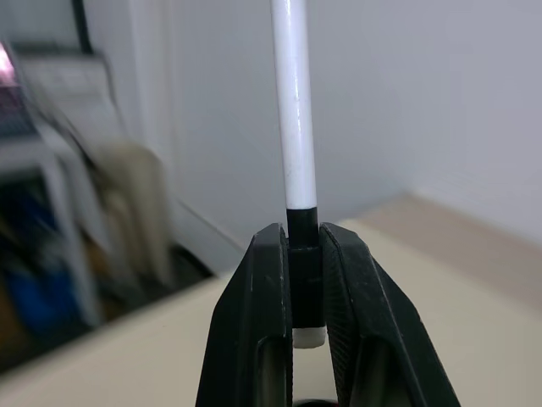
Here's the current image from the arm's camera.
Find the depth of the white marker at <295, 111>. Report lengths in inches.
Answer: 3.6 inches or so.
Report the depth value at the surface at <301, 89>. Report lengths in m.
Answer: 0.091 metres.
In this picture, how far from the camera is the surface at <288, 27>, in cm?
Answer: It's roughly 8.8 centimetres from the lens.
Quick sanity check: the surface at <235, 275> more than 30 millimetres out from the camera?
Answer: yes
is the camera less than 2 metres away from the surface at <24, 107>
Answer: yes
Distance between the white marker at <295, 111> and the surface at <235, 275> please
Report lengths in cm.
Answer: It's about 4.7 centimetres.
